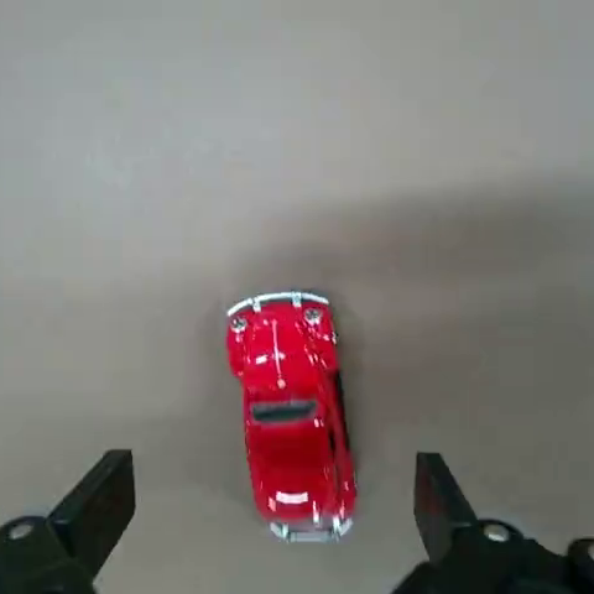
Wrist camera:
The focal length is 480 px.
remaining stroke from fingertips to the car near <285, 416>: 3.1 centimetres.
